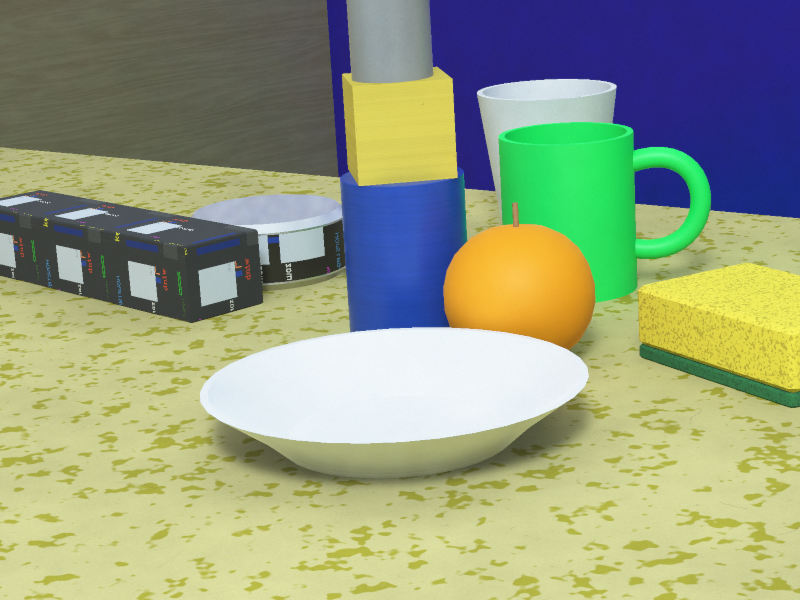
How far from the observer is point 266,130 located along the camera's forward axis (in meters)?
4.790

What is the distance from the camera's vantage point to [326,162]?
16.286ft

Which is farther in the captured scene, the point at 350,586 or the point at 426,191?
the point at 426,191

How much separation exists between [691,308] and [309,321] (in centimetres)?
20.8

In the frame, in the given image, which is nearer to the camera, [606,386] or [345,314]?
[606,386]

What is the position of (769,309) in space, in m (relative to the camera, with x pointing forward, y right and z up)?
(0.753, 0.148, -0.004)

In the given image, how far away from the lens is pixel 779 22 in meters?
3.985

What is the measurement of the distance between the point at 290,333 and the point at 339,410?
13.8 centimetres

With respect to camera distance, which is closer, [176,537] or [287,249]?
[176,537]

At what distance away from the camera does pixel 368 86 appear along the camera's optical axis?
2.641ft

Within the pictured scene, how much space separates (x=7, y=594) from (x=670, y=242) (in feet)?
1.406

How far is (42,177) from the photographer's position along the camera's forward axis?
1.324m

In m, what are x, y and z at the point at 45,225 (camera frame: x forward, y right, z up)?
(0.986, -0.186, 0.039)

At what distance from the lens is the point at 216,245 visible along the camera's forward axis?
2.994 feet

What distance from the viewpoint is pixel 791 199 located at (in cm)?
406.2

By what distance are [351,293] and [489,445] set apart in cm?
17.9

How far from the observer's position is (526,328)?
0.777 meters
